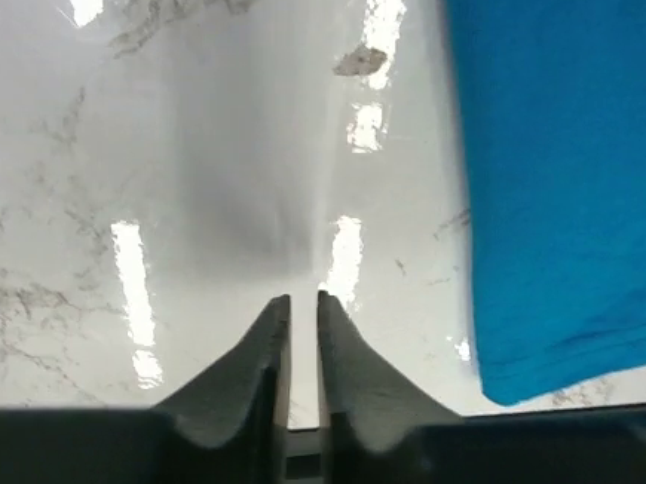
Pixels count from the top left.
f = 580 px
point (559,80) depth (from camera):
131 mm.
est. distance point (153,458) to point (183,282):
115 mm.
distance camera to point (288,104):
126 mm.
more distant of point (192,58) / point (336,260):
Point (336,260).
